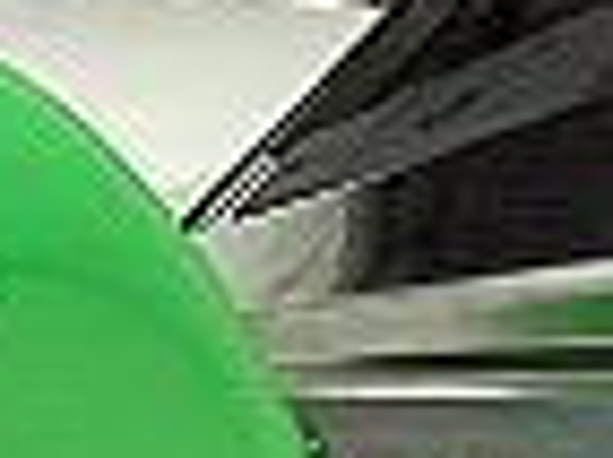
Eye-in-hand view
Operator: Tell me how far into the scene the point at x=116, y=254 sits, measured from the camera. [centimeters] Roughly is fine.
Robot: 11
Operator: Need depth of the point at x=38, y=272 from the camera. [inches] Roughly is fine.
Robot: 5
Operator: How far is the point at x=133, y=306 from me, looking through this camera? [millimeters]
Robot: 120
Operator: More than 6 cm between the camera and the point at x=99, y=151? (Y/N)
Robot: Y
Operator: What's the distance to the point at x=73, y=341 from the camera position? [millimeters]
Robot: 143
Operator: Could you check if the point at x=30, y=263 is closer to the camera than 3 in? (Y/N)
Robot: N
